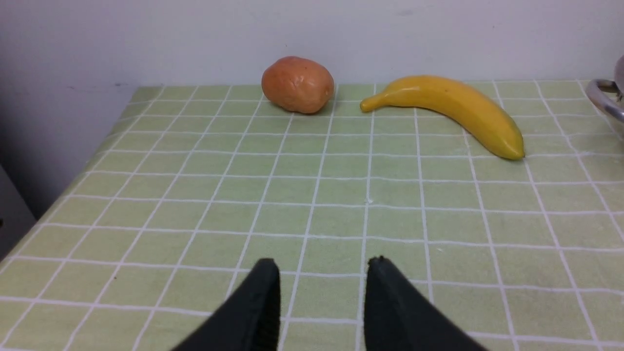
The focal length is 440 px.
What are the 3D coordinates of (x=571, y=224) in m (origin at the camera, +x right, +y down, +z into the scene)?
(0.190, 0.032, 0.327)

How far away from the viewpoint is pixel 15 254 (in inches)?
13.48

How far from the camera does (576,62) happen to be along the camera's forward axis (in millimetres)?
504

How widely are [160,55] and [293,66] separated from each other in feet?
0.613

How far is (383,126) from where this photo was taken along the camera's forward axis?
1.496ft

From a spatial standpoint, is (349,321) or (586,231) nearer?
(349,321)

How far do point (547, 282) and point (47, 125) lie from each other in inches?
25.69

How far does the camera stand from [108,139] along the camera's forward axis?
47.4cm

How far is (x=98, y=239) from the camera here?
1.151ft

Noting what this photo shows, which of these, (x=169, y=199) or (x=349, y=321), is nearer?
(x=349, y=321)

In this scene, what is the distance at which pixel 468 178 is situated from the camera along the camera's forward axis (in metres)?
0.379

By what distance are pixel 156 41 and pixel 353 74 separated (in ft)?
0.789

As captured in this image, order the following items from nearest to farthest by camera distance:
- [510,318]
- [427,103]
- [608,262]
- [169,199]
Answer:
[510,318] < [608,262] < [169,199] < [427,103]

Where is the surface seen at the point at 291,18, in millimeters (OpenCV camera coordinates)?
(-26, -183, 497)

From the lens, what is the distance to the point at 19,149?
670 mm

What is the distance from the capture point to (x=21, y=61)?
0.565 m

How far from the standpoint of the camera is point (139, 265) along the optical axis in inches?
12.83

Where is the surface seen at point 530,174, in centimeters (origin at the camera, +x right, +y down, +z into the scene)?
(18.4, -0.6, 37.6)

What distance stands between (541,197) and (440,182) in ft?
0.256

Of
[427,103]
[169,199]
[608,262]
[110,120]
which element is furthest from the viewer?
[110,120]

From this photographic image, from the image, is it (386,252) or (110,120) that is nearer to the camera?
(386,252)

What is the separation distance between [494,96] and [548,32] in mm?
88

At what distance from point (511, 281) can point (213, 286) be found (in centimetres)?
20.0
